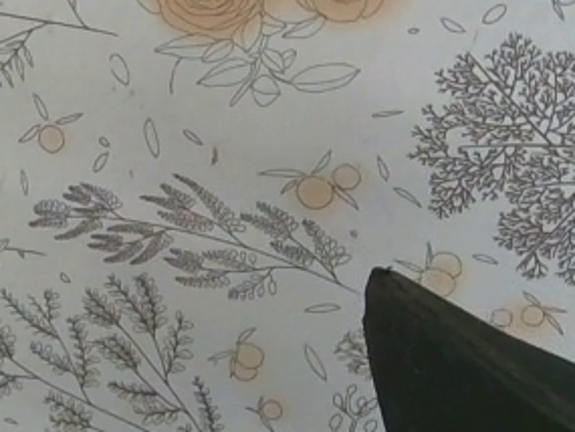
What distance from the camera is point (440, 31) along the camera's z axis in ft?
0.811

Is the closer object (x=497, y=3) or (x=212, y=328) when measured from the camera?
(x=497, y=3)

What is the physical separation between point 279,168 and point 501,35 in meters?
0.077

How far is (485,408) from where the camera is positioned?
101 mm

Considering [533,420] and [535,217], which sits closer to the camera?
[533,420]

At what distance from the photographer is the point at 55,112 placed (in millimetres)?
257

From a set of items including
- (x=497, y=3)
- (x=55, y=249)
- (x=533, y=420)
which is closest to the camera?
(x=533, y=420)

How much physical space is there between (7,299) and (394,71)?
0.500 ft

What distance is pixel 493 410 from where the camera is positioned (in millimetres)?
100

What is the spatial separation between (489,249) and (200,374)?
102 millimetres

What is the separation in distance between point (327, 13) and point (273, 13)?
0.054 ft

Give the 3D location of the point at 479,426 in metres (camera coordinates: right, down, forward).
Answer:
(0.023, 0.026, 0.103)

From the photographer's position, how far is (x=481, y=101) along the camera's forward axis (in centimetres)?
25.1

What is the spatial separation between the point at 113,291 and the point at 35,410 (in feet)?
0.184

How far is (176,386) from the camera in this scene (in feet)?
0.901

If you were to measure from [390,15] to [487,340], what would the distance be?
156mm

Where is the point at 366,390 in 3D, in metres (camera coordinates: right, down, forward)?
(0.025, 0.057, 0.271)

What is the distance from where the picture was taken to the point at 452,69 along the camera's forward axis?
0.817 ft

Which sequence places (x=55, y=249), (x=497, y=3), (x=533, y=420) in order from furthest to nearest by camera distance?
(x=55, y=249) → (x=497, y=3) → (x=533, y=420)

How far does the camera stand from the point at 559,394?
3.68 inches

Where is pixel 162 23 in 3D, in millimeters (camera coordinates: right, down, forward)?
(-40, -62, 250)

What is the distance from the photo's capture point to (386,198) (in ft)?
0.847
